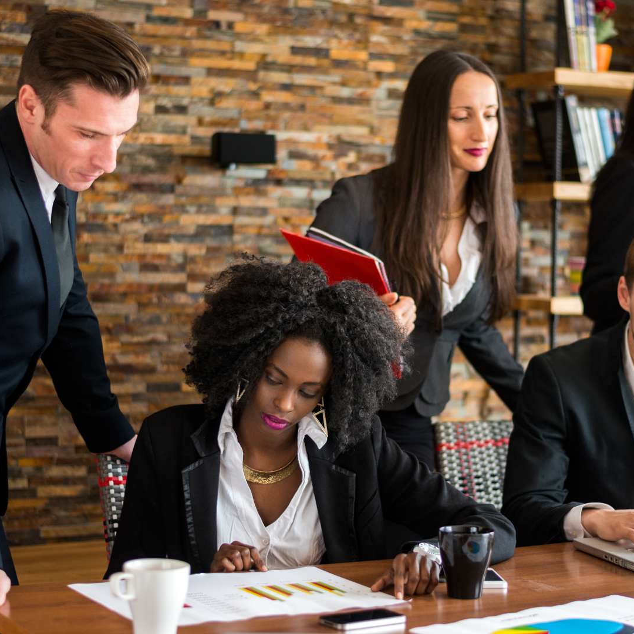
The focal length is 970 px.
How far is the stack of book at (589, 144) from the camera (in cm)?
389.3
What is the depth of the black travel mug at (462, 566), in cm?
135.1
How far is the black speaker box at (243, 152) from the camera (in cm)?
359.8
